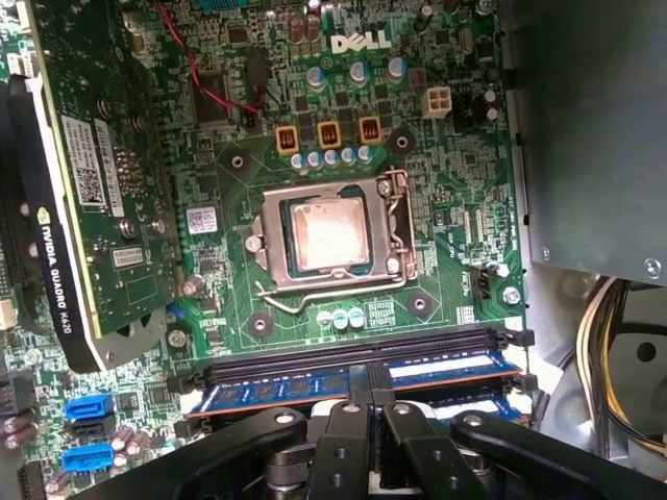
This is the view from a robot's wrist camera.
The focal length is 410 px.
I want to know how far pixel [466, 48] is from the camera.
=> 18.2 centimeters
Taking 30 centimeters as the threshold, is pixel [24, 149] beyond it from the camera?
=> no
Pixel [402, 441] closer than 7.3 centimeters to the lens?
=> no
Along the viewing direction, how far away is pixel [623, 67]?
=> 12.7 centimeters
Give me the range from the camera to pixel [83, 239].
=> 11.7 centimeters
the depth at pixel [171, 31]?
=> 18.0 centimeters
